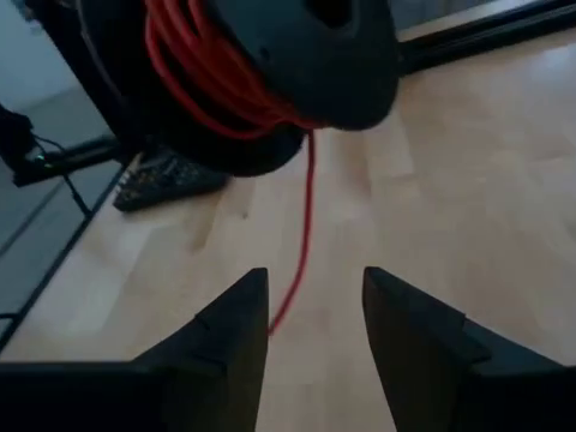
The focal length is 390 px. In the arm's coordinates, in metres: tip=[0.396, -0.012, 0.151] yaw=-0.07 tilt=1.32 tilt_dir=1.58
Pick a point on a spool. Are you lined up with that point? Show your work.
Spool: pixel (263, 60)
Where the gripper would land if lowered straight down: (315, 283)
Error right in the picture ≈ 0.006 m, after correcting for the viewing angle (in raw pixels, the point is left of the landing spot)
Error up in the picture ≈ -0.003 m
Picture right, in the arm's axes = (cos(yaw), sin(yaw)) = (cos(-0.07), sin(-0.07)) = (0.998, -0.070)
Picture up, in the arm's axes = (-sin(yaw), cos(yaw)) = (0.070, 0.998)
Move = error right · picture right + error up · picture up = 0.006 · (0.998, -0.070) + (-0.003) · (0.070, 0.998) = (0.006, -0.003) m
Goal = tip + move = (0.396, -0.012) + (0.006, -0.003) = (0.402, -0.015) m
Length of the move = √(0.006² + (-0.003)²) = 0.007 m
Lined up (within 0.02 m)? 0.007 < 0.02, so yes
